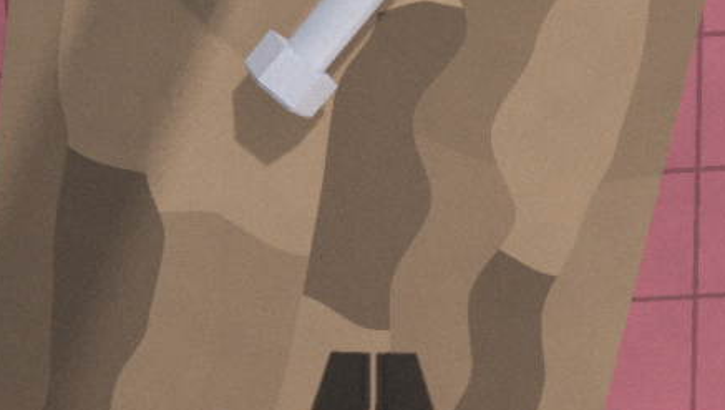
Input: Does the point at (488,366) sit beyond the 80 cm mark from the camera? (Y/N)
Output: N.
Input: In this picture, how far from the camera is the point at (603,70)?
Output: 44.2 cm.
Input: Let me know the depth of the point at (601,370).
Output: 47.4 cm.
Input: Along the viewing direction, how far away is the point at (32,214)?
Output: 45.4 cm.
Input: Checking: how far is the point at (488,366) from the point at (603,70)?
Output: 14.2 cm.
